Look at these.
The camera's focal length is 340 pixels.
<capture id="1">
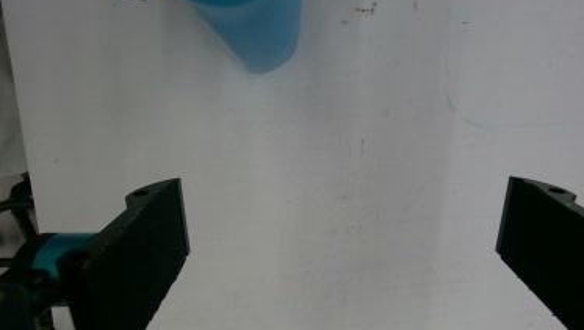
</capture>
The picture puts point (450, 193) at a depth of 0.257 metres.
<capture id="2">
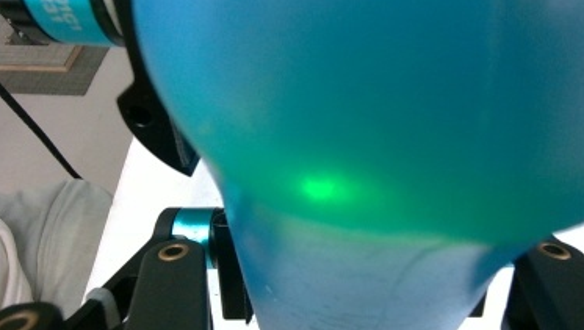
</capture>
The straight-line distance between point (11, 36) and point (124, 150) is 0.734 metres.
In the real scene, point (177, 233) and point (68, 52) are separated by 1.473 metres, point to point.
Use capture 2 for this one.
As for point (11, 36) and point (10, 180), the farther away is point (11, 36).
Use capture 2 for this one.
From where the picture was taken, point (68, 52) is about 1.260 metres away.
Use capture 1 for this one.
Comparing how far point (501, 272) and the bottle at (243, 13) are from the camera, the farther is point (501, 272).
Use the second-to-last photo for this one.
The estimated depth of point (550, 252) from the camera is 0.079 metres.
